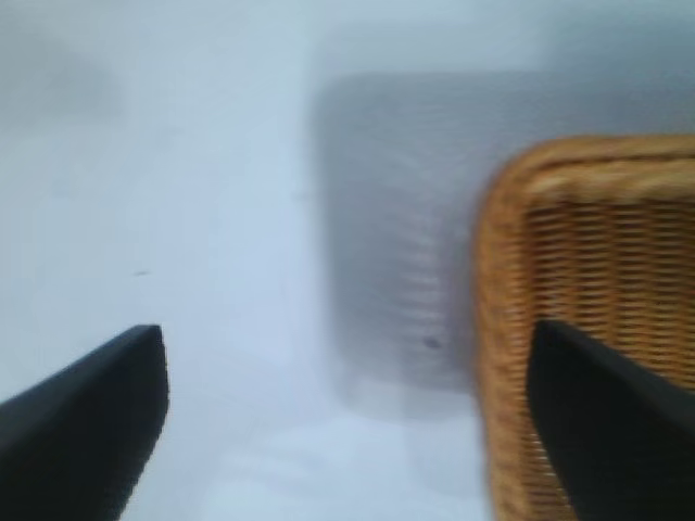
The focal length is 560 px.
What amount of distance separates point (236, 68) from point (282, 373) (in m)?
0.17

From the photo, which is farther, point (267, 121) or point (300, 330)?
point (300, 330)

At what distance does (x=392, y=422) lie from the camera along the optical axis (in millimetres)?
338

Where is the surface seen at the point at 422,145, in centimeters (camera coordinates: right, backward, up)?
(3.7, -29.9, 5.5)

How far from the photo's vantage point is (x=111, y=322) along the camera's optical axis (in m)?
0.31

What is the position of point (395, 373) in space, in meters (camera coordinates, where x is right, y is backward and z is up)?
(0.025, -0.330, -0.075)

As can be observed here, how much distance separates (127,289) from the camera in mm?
304

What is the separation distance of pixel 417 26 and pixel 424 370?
0.632 ft

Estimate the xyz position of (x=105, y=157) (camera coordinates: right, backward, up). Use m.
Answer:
(-0.127, -0.286, 0.047)

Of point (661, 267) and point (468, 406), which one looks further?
point (468, 406)

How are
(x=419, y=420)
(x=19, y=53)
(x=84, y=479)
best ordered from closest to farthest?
1. (x=84, y=479)
2. (x=19, y=53)
3. (x=419, y=420)

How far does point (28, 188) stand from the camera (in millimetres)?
287

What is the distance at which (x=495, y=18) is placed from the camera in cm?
28.6

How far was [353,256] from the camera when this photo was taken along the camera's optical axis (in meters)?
0.31

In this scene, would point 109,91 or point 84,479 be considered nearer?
point 84,479

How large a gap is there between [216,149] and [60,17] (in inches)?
3.71

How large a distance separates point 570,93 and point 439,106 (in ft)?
0.23

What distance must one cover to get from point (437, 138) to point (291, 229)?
0.305ft

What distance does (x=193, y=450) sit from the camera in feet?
1.09

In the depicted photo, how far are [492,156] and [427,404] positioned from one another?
152 millimetres

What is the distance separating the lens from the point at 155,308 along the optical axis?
30.8cm

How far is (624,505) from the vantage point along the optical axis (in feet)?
0.28

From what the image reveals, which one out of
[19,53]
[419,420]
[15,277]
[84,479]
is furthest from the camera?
[419,420]
